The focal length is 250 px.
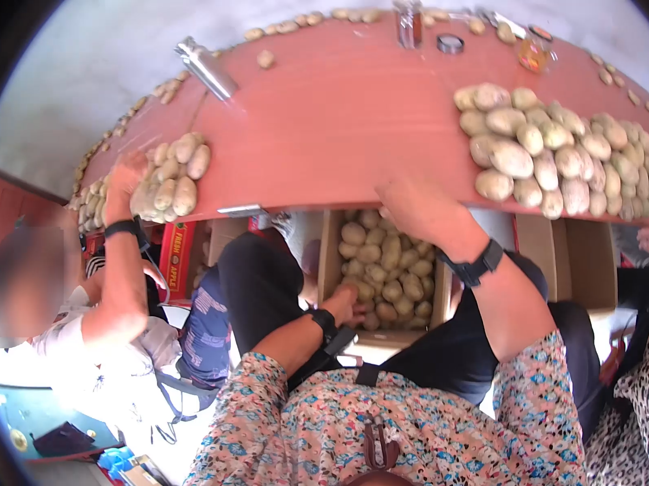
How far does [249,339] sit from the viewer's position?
406mm

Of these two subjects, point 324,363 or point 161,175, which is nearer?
point 324,363

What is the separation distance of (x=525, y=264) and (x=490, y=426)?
23.5 centimetres

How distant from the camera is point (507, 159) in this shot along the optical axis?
10.91 inches

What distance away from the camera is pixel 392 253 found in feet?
1.867

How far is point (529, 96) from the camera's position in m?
0.276

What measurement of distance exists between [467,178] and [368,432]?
1.377 ft

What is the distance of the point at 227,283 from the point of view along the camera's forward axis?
39.9 cm

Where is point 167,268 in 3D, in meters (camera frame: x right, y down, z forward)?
(-0.576, 0.081, 0.777)

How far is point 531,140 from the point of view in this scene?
0.245m

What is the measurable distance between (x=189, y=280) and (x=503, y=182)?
1004mm

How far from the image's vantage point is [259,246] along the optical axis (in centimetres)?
44.3

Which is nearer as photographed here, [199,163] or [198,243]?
[199,163]

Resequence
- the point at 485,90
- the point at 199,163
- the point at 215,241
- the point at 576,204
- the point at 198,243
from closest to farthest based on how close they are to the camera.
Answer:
the point at 576,204 < the point at 485,90 < the point at 199,163 < the point at 215,241 < the point at 198,243

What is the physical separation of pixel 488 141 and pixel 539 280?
236 millimetres

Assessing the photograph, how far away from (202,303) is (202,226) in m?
0.542

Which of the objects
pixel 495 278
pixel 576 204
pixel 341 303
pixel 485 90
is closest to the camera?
pixel 495 278

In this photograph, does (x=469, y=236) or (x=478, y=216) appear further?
(x=478, y=216)

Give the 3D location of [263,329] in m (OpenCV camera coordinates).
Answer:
(-0.109, 0.148, 0.409)

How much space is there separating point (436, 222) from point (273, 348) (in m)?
0.287

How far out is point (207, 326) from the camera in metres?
0.491

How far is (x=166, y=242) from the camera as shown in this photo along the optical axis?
78.3cm

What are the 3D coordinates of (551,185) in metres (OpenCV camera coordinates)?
(0.358, -0.102, 0.268)
